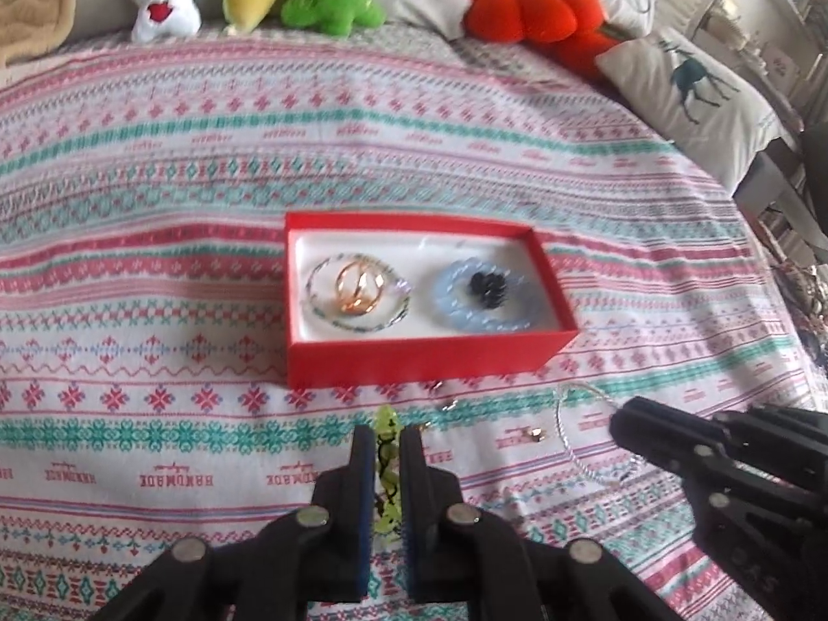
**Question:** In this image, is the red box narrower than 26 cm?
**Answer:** yep

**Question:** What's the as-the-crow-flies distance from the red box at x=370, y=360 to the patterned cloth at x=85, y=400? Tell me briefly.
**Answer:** Somewhere around 17.0 cm.

